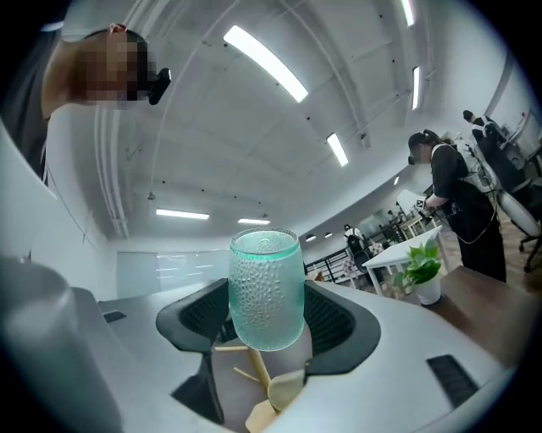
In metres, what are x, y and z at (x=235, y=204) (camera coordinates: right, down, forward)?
(-1.122, -0.475, 4.302)

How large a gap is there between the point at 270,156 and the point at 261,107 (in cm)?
122.4

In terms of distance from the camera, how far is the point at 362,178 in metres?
3.46

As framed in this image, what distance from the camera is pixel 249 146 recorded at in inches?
105.84

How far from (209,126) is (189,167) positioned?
1.10 meters

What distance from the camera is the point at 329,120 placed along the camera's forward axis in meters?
2.46

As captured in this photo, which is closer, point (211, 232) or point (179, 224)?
point (179, 224)

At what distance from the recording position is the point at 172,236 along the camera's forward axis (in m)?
3.17

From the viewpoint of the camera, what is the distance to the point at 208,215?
309.1cm

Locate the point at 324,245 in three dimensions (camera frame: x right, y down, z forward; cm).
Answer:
(281.5, 138.7, 603.9)

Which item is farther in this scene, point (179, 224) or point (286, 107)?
point (179, 224)

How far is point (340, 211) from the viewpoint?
389.9 cm

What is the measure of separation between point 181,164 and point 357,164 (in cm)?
502.4

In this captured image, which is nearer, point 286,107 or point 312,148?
point 286,107

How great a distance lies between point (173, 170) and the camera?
2.48 m

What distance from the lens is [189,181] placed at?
9.613 feet

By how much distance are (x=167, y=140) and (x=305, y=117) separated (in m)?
2.90
